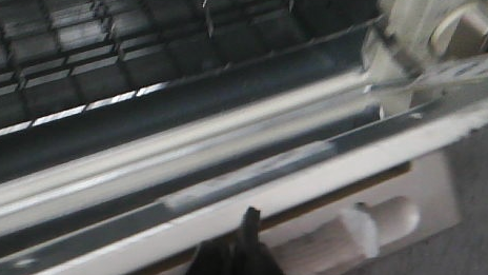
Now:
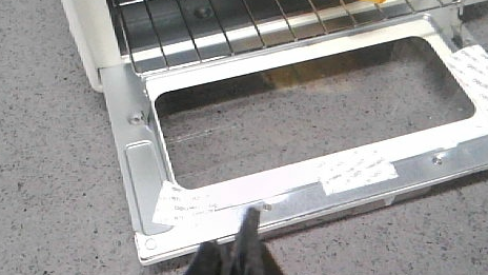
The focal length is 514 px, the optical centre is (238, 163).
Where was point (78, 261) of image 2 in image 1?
out of view
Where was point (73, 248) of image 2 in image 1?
out of view
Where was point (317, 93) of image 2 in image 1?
hidden
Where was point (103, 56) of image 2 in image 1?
out of view
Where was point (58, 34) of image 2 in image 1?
out of view
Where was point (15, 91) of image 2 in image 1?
out of view
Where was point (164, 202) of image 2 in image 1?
out of view
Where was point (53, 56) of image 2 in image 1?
out of view
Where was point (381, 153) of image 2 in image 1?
out of view
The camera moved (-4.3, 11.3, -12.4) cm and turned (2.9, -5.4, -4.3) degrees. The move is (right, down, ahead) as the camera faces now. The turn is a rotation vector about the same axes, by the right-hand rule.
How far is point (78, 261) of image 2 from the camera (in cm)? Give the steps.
In image 1: out of view, so can't triangulate
Estimated depth ≈ 34.1 cm
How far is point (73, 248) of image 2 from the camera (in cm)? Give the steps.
In image 1: out of view, so can't triangulate
Estimated depth ≈ 34.8 cm
